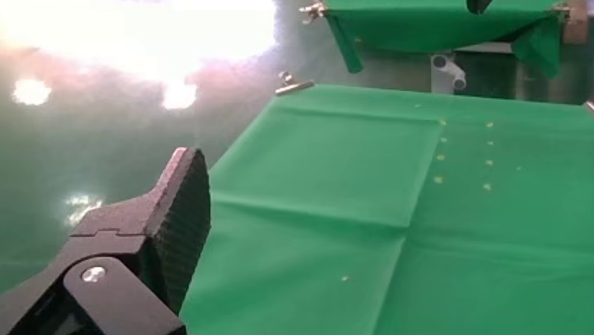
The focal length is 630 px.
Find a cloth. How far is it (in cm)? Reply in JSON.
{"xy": [394, 2], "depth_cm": 141.2}
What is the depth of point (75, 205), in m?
1.82
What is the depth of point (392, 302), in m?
0.69
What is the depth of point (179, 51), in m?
2.62
